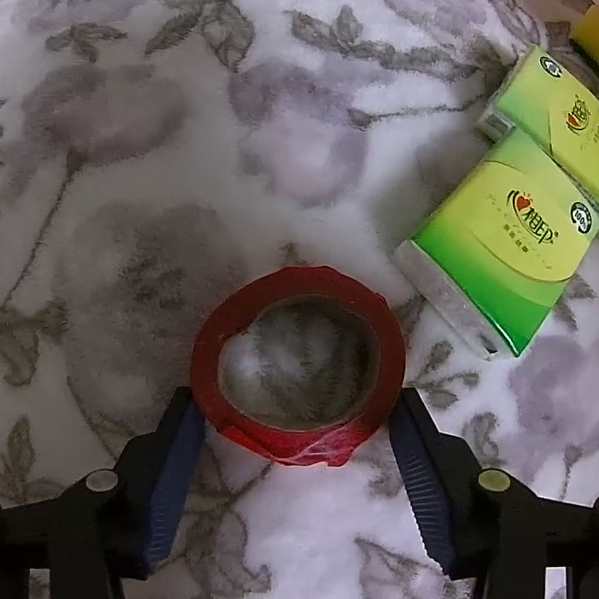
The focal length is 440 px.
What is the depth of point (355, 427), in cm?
11.0
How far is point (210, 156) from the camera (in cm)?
14.2
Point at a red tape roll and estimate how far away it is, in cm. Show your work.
Position in the image: (331, 444)
Endpoints: (209, 315), (390, 411)
Span in pixels = sqrt((390 - 209)**2 + (411 - 315)**2) = 205 px
Physical span ~ 5.4 cm
Distance = focal length * physical span / span in pixels = 440 * 5.4 / 205 = 11.6 cm
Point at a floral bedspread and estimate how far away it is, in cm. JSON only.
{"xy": [193, 49], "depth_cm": 15.2}
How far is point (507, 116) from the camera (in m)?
0.133
